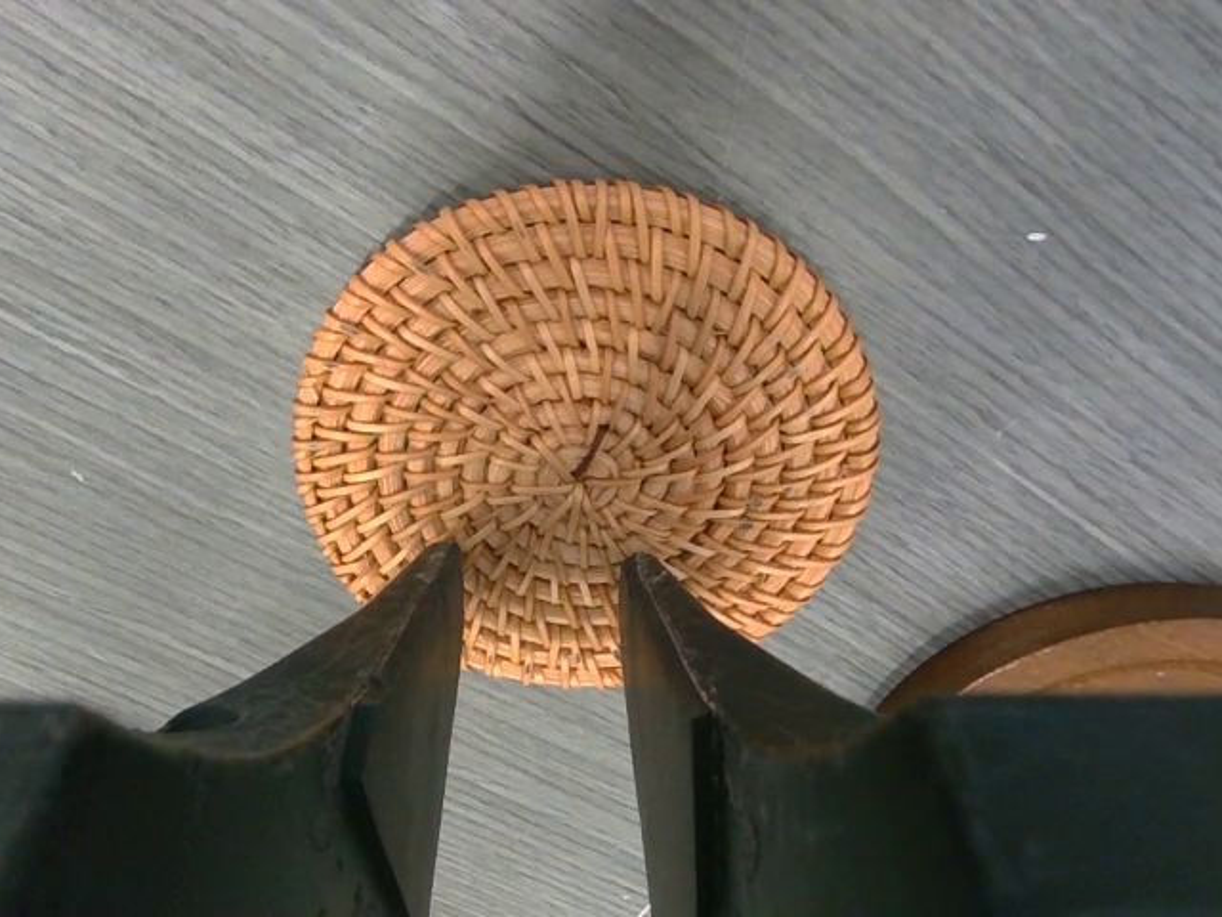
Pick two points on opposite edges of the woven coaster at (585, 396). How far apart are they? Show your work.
Physical size ≈ 9.9 cm
Edge pixels: (309, 521), (856, 339)
Apparent size = √((856 − 309)² + (521 − 339)²) = 576 px
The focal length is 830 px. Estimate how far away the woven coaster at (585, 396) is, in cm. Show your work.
Depth = focal length × physical size / apparent size = 830 × 9.9 / 576 = 14.3 cm
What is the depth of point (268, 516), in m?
0.155
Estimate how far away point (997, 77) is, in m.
0.118
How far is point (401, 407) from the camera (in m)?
0.140
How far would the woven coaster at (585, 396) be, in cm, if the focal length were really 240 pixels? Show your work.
Depth = focal length × physical size / apparent size = 240 × 9.9 / 576 = 4.1 cm
